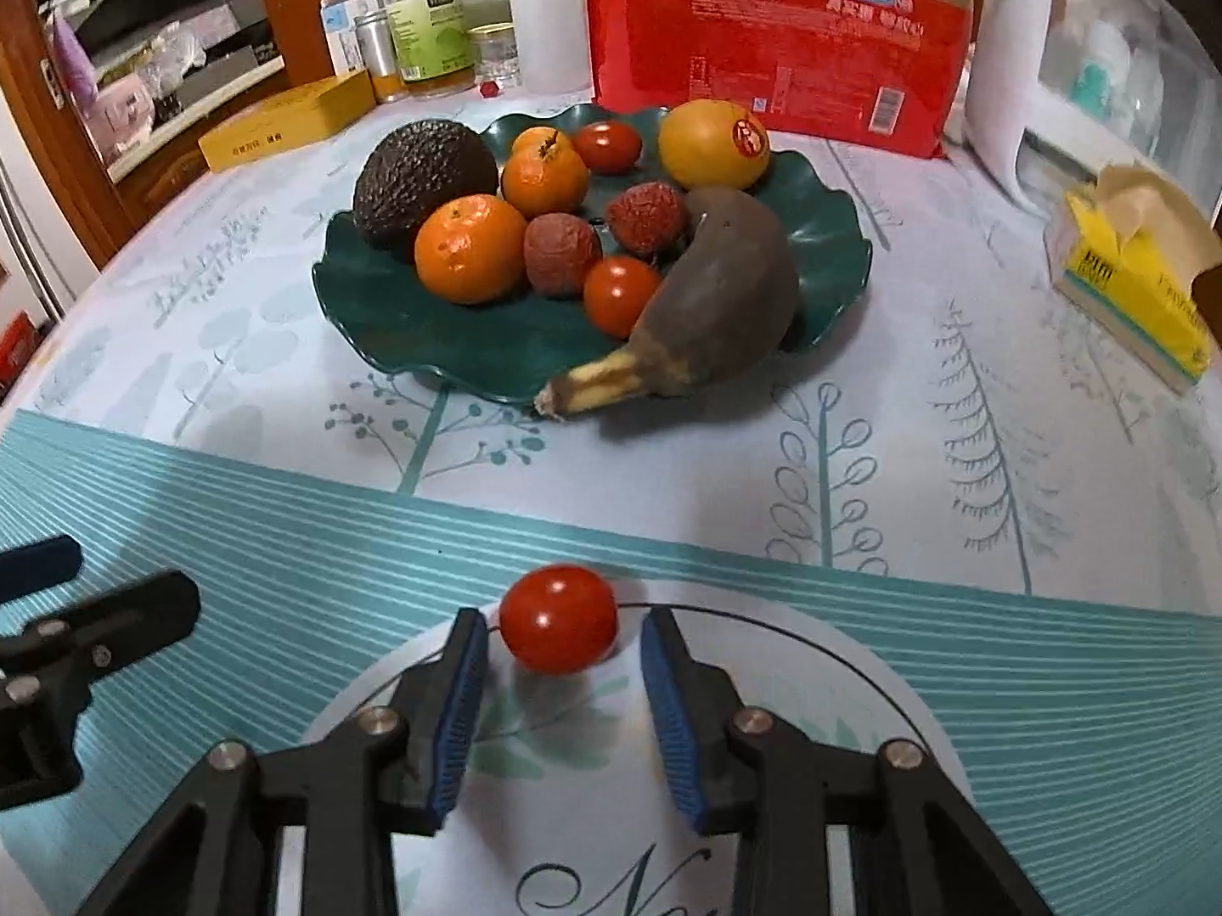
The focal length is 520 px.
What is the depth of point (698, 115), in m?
0.194
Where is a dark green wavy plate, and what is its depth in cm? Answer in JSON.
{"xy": [392, 345], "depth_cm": 16.5}
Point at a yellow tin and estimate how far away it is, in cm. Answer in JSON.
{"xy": [290, 124], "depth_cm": 35.5}
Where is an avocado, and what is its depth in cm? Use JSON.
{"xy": [422, 179], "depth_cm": 18.1}
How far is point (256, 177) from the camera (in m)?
0.350
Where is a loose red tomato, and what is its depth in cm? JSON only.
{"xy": [558, 620], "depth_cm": 11.1}
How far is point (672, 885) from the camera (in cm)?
9.5
